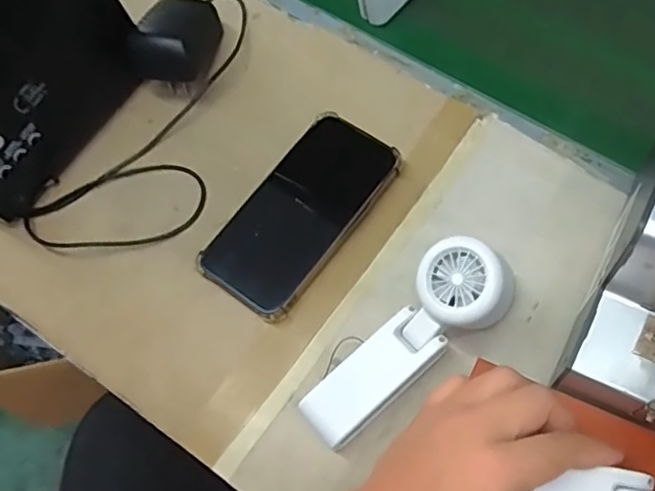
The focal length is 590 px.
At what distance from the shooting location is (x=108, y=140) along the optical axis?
0.55 metres

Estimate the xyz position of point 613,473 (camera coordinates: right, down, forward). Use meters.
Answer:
(0.152, 0.122, 0.285)

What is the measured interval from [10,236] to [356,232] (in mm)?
273

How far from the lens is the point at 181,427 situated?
41.4cm

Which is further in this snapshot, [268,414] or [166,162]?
[166,162]

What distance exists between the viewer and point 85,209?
517 millimetres

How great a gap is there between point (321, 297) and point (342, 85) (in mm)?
180

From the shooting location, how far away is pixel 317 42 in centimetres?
52.7

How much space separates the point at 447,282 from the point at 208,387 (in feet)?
0.61

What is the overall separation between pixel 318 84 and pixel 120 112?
6.83 inches

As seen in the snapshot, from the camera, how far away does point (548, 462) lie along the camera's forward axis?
0.27m

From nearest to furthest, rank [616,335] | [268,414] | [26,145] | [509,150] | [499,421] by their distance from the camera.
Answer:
[499,421] < [616,335] < [268,414] < [509,150] < [26,145]

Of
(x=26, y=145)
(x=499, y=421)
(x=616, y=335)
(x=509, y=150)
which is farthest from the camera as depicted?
(x=26, y=145)

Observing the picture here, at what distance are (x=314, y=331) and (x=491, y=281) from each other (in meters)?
0.14

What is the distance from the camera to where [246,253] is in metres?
0.46

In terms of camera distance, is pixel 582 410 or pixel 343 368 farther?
pixel 343 368

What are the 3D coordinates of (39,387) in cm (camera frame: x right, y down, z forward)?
(-39.7, 20.4, 88.6)

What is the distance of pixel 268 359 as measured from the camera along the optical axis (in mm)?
423

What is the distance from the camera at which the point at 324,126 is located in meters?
0.49

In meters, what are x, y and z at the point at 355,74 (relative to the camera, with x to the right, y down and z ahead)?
(0.026, -0.137, 0.504)

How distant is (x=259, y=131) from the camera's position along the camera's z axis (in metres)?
0.50

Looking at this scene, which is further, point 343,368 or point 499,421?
point 343,368

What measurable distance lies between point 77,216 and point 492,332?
13.39 inches
